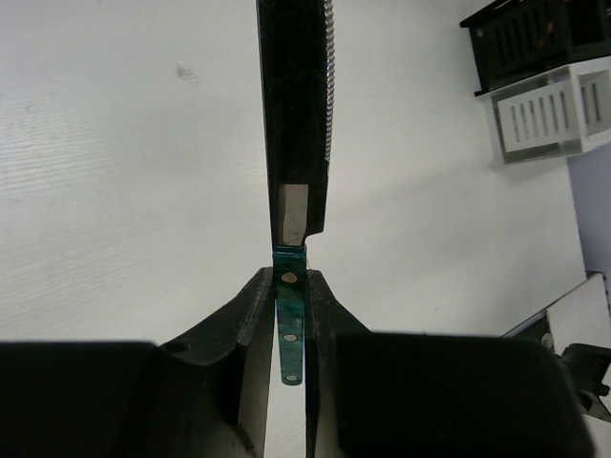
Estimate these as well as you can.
Query: Depth reading at the knife at x=297, y=114?
Result: Roughly 9.2 cm.
Query: Depth reading at the table at x=115, y=191?
Result: Roughly 33.2 cm.
Query: Depth reading at the surface at x=80, y=245?
Result: Roughly 31.9 cm.
Query: Depth reading at the surface at x=352, y=167?
Result: Roughly 44.7 cm.
Query: Depth reading at the surface at x=276, y=159?
Result: Roughly 10.2 cm.
Query: Depth reading at the surface at x=413, y=269?
Result: Roughly 49.2 cm.
Query: In this picture, how far from the camera is the surface at x=144, y=60?
Result: The camera is 34.2 cm from the surface at x=144, y=60.
Query: What's the depth of the surface at x=399, y=265 in this frame?
Result: The camera is 48.1 cm from the surface at x=399, y=265.
